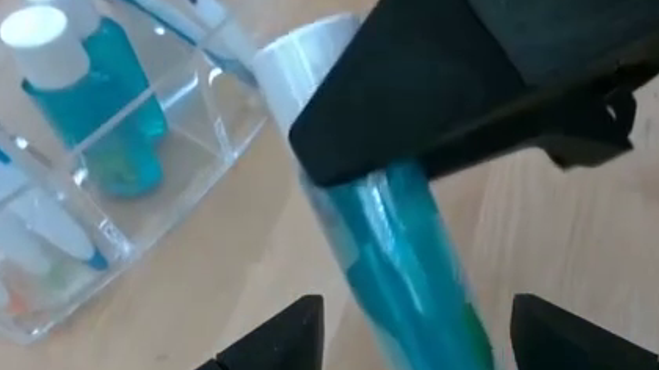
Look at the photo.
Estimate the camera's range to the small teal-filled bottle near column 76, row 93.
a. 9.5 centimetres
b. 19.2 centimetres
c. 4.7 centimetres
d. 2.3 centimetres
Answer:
b.
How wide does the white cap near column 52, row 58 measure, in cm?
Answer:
2.1 centimetres
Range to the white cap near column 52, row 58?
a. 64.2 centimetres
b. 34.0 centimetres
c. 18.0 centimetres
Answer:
c.
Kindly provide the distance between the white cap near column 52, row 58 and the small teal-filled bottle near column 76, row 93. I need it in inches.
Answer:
0.6 inches
